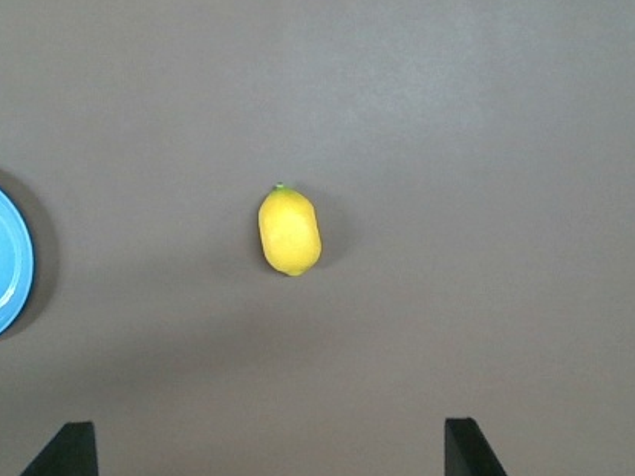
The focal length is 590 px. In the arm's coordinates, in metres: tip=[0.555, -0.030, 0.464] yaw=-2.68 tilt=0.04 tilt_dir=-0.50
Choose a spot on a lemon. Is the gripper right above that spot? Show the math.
Lemon: at (288, 224)
Where the gripper would land: (304, 237)
Gap right in the picture ~ -0.016 m
Gap up in the picture ~ 0.012 m
Picture right, in the arm's axes = (cos(yaw), sin(yaw)) = (cos(-2.68), sin(-2.68)) = (-0.895, -0.445)
Picture up, in the arm's axes = (-sin(yaw), cos(yaw)) = (0.445, -0.895)
Move = gap right * picture right + gap up * picture up = -0.016 * (-0.895, -0.445) + 0.012 * (0.445, -0.895) = (0.020, -0.004) m
Goal = tip + move = (0.555, -0.030) + (0.020, -0.004) = (0.575, -0.034) m
Length of the move = sqrt(0.020**2 + (-0.004)**2) = 0.02040 m
Lined up (within 0.02 m)? 0.02040 >= 0.02, so no
